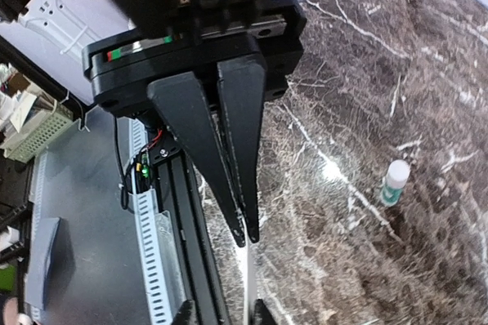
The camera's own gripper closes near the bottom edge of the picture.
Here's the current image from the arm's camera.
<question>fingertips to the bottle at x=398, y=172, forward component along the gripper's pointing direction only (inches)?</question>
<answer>6.2 in</answer>
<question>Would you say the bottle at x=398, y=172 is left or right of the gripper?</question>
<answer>right</answer>
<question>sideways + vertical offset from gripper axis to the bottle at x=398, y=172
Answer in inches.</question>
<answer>6.9 in to the right, 0.9 in down</answer>
